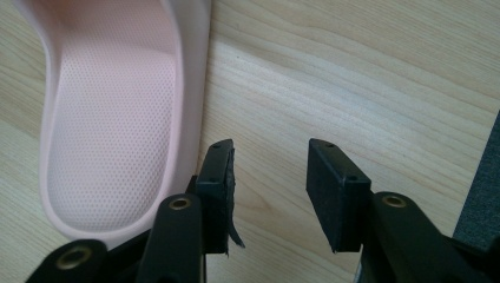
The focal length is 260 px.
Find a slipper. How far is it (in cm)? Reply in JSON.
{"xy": [125, 46], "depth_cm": 15.8}
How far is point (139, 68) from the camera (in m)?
0.151
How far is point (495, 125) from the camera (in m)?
0.162
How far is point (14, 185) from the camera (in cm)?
16.7
